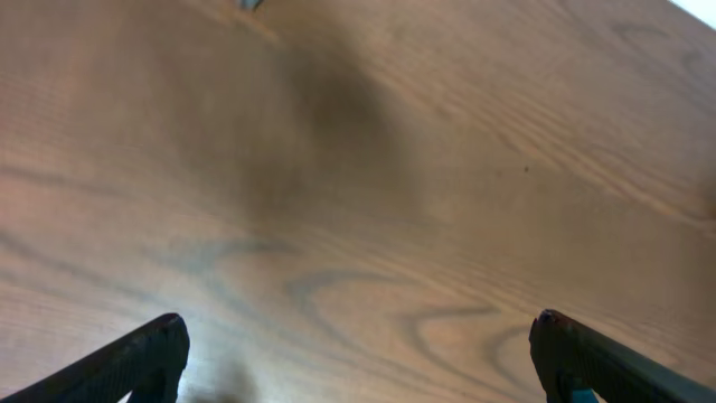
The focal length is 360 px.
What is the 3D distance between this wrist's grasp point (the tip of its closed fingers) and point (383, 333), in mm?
259

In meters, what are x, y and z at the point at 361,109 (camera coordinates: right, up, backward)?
(0.001, 0.094, -0.367)

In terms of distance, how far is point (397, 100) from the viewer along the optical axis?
381 mm

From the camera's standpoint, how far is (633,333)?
16.89 inches

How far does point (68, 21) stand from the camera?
0.298 metres

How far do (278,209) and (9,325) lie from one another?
205mm

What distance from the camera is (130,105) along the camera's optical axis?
0.992ft

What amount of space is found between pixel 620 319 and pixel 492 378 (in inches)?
7.46

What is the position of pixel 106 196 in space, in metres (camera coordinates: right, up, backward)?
(-0.202, 0.005, -0.287)

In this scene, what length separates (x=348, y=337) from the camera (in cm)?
32.7

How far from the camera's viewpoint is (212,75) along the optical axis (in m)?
0.327

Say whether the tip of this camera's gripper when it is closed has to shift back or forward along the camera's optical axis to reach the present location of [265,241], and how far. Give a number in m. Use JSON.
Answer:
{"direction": "forward", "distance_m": 0.223}

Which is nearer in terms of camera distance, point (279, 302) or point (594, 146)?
point (279, 302)

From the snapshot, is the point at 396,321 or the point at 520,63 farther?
the point at 520,63

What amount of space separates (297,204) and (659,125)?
51.5 centimetres

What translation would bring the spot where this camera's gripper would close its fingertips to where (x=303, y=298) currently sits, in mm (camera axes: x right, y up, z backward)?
(-49, -51, -226)

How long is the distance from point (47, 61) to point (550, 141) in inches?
19.90

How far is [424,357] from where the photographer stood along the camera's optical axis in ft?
1.138

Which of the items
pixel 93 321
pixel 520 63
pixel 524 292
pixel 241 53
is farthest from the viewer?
pixel 520 63

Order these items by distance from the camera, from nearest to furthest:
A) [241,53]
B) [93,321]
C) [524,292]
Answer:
1. [93,321]
2. [241,53]
3. [524,292]

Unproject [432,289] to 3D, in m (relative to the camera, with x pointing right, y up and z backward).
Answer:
(0.071, -0.086, -0.360)

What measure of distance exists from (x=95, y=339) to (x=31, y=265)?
7.1 centimetres

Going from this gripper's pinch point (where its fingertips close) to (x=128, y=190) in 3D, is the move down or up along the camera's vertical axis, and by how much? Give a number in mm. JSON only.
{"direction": "up", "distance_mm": 43}

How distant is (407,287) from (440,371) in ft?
0.284

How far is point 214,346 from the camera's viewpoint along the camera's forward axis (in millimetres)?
293

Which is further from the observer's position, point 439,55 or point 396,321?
point 439,55

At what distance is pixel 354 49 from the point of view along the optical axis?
375 millimetres
